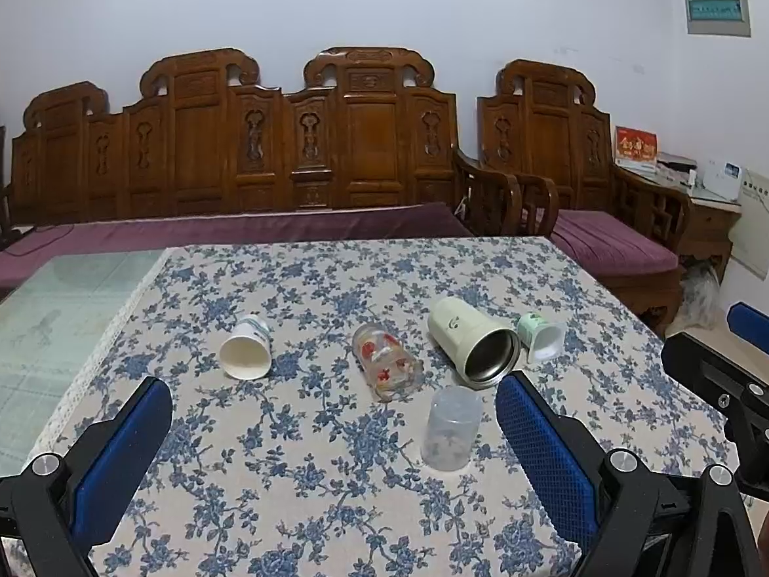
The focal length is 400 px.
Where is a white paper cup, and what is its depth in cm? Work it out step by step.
Position in the image: (246, 349)
Opposite edges: (220, 347), (270, 347)
Apparent size = 270 − 220 = 50 px
Physical size ≈ 6.8 cm
Depth = focal length × physical size ÷ apparent size = 400 × 6.8 ÷ 50 = 54.4 cm
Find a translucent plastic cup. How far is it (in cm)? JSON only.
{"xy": [453, 420], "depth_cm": 35.6}
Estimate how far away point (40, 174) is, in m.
1.530
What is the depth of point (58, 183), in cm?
154.5
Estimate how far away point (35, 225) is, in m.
1.566
